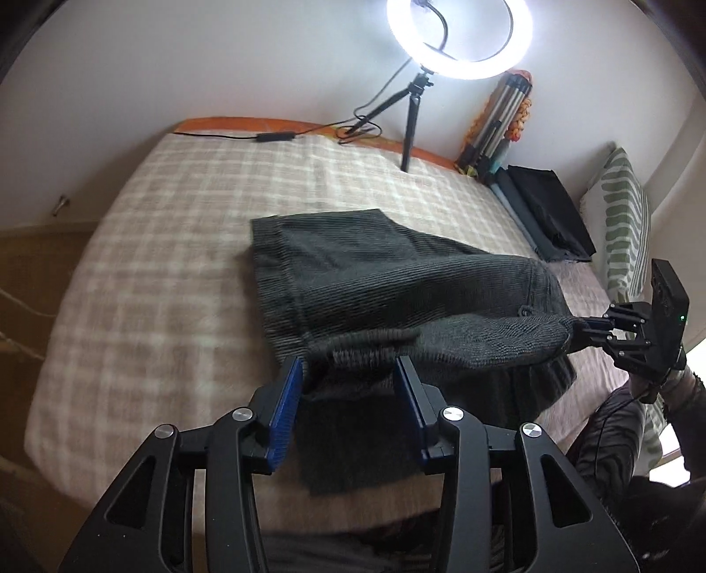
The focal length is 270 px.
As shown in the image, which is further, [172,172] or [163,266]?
[172,172]

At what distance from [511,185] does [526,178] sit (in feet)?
0.177

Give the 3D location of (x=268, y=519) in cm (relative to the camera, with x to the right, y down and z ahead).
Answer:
(-5.7, 16.1, 13.7)

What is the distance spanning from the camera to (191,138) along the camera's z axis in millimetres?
357

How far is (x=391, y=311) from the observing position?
220 millimetres

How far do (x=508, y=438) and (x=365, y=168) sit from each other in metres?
0.433

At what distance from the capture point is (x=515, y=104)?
40.9 cm

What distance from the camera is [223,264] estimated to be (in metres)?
0.244

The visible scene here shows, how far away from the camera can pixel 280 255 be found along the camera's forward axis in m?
0.235

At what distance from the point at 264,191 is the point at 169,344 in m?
0.221

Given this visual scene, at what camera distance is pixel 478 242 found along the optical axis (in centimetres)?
40.2

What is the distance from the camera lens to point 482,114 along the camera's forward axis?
18.82 inches

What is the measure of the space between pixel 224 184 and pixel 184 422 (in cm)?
28.4

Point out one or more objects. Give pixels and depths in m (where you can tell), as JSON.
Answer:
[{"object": "pants", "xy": [397, 282], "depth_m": 0.226}, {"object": "checked bed", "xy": [155, 286], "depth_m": 0.209}, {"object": "ring light", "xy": [459, 40]}]

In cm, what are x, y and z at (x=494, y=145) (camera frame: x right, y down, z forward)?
(33.4, -33.8, 49.5)

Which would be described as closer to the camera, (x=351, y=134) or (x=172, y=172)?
(x=172, y=172)

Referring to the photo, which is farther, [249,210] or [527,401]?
[249,210]

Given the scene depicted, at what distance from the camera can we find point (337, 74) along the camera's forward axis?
41.0 cm
